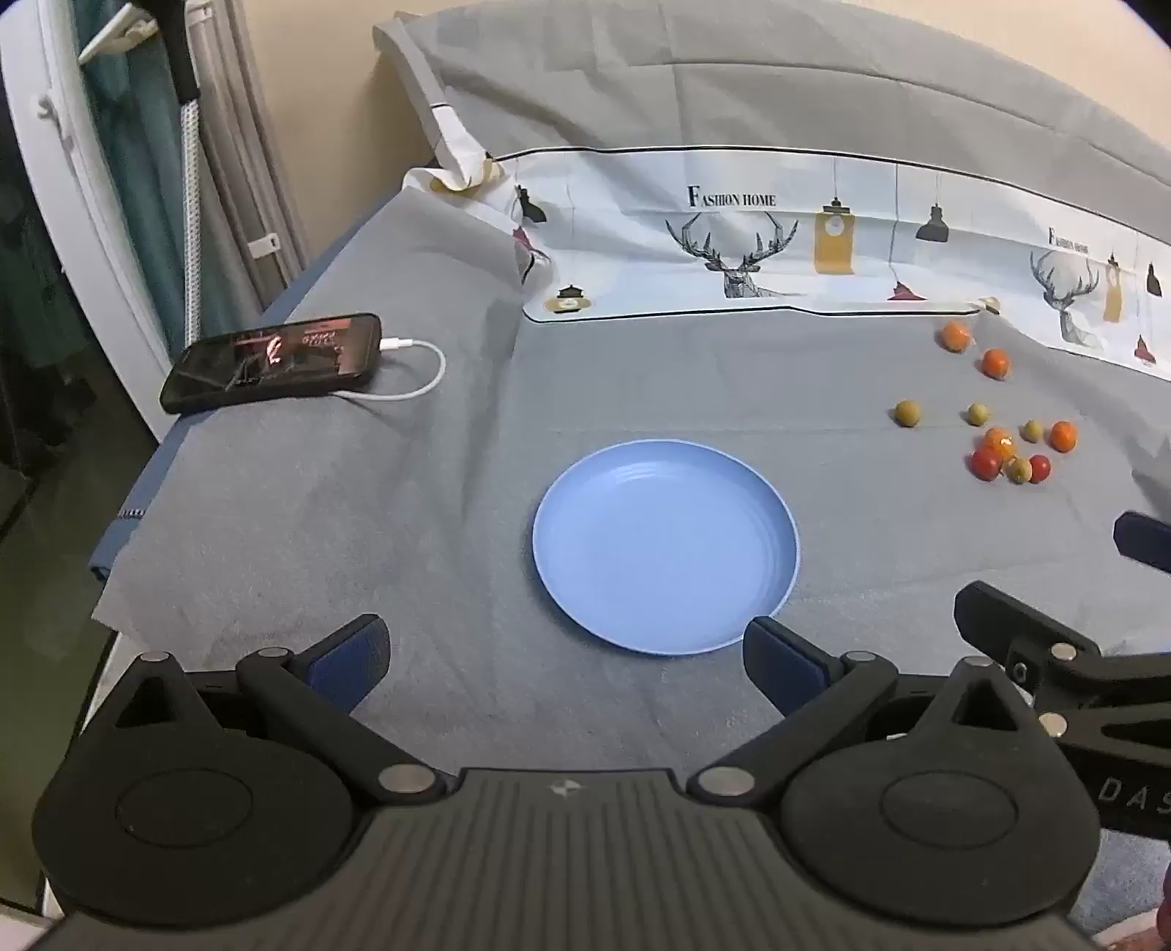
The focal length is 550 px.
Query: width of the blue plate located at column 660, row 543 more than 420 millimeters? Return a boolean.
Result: False
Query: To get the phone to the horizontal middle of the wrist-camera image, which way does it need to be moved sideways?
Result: Right
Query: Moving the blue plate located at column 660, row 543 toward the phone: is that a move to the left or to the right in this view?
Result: Left
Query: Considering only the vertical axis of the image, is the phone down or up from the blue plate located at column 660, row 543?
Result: Up
